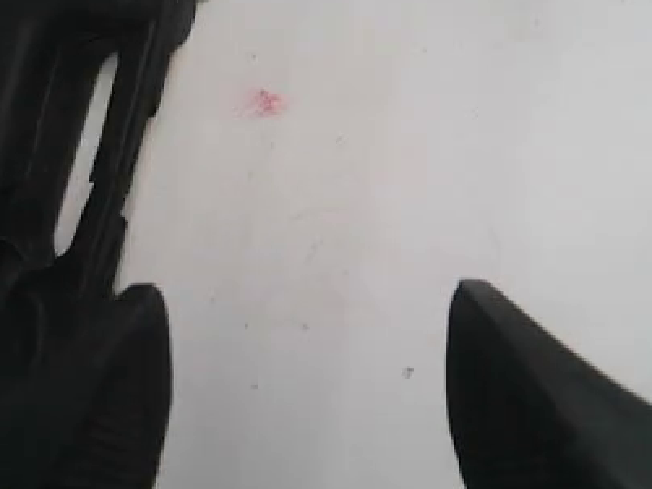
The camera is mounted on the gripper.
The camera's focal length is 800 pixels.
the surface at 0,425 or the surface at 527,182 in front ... surface at 0,425
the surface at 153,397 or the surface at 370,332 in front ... surface at 153,397
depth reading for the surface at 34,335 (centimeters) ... 30.0
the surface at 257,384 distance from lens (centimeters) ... 34.5
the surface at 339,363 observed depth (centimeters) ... 33.9
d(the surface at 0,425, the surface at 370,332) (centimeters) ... 26.3
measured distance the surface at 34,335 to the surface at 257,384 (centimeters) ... 9.4
